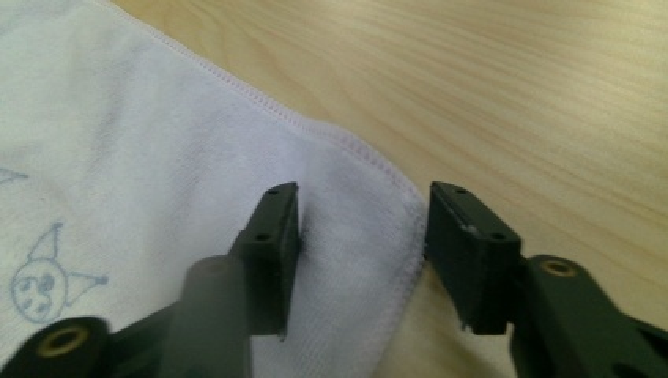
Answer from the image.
Query: is the spot at pixel (486, 161) closer than 20 cm to the camera
Answer yes or no.
Result: Yes
Query: is the spot at pixel (249, 263) closer than 11 cm to the camera
Answer yes or no.
Result: Yes
Query: is the spot at pixel (656, 126) closer than 28 cm to the camera
Answer yes or no.
Result: Yes
Query: is the spot at pixel (178, 161) closer than 30 cm to the camera
Answer yes or no.
Result: Yes
